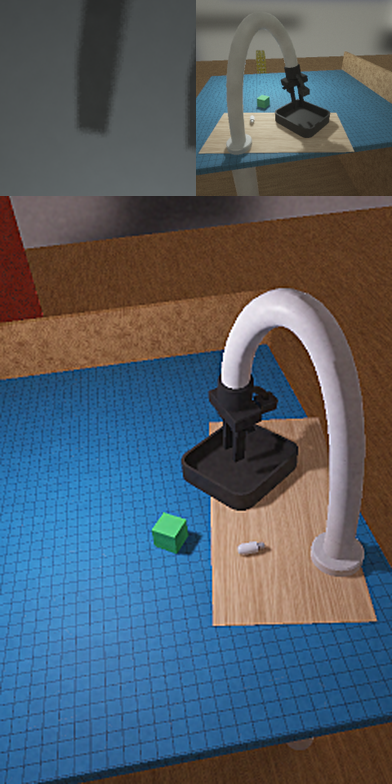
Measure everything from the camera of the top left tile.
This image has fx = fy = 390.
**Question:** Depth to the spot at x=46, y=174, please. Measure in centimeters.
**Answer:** 15.9 centimeters.

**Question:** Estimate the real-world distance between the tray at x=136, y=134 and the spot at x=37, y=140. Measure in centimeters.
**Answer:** 4.1 centimeters.

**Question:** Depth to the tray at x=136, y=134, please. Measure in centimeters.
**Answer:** 15.2 centimeters.

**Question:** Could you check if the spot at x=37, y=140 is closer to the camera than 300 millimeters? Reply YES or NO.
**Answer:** YES.

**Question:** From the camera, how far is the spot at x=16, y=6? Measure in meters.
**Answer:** 0.162 meters.

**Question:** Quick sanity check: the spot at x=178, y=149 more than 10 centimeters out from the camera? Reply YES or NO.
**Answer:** YES.

